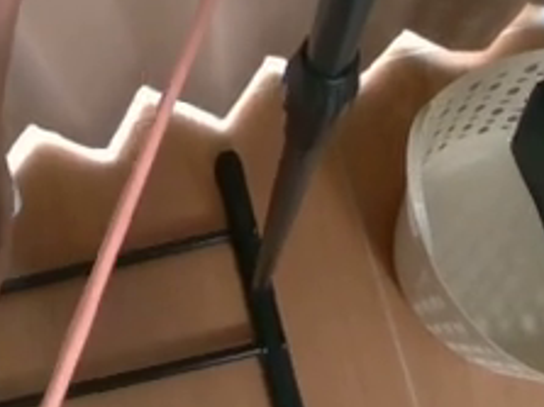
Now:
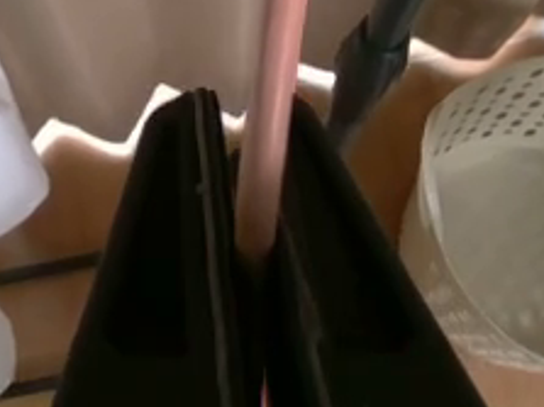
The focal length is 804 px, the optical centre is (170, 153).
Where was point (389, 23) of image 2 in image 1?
[330, 47]
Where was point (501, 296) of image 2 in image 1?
[502, 298]
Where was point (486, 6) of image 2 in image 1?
out of view
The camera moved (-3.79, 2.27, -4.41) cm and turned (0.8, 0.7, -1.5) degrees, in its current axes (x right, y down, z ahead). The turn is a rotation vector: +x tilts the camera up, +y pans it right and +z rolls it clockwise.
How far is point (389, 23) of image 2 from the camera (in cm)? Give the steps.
In image 1: (330, 47)
Lens distortion: small
Corrected for the turn = (330, 47) rotated by (-0.8, -0.7, 1.5) degrees = (322, 63)
Shift in x = 322 - 389 = -67 px
Pixels from centre = 322 - 170 = 152 px
Depth = (focal length * move right - pixels from centre * move ahead) / shift = (804 * (-3.79) - 152 * (-4.41)) / (-67) = (-3047.16 - (-670.32)) / (-67) = -2376.84 / (-67) = 35.5 cm
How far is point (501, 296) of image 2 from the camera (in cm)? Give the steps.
In image 1: (502, 298)
Lens distortion: small
Corrected for the turn = (502, 298) rotated by (-0.8, -0.7, 1.5) degrees = (487, 317)
Shift in y = 317 - 296 = 21 px
Pixels from centre = 317 - 153 = 164 px
Depth = (focal length * move down - pixels from centre * move ahead) / shift = (804 * 2.27 - 164 * (-4.41)) / 21 = (1825.08 - (-723.24)) / 21 = 2548.32 / 21 = 121.3 cm
